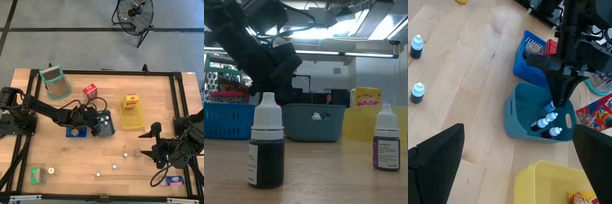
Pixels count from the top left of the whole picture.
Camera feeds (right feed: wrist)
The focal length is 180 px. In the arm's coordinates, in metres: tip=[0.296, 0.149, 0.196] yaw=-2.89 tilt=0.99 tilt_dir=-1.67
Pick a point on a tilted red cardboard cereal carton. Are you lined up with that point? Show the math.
Tilted red cardboard cereal carton: pixel (609, 108)
Going straight down, the gripper lands at: (443, 180)
Offset right in the picture ≈ 0.340 m
Offset up in the picture ≈ 0.168 m
Picture right, in the arm's axes = (cos(yaw), sin(yaw)) = (cos(-2.89), sin(-2.89)) = (-0.969, -0.249)
Picture up, in the arm's axes = (-sin(yaw), cos(yaw)) = (0.249, -0.969)
Move = offset right × picture right + offset up × picture up = 0.340 × (-0.969, -0.249) + 0.168 × (0.249, -0.969) = (-0.288, -0.247) m
New position = tip + move = (0.296, 0.149) + (-0.288, -0.247) = (0.008, -0.098) m
Distance to move = √((-0.288)² + (-0.247)²) = 0.379 m
Lined up (within 0.02 m)? 0.379 ≥ 0.02, so no
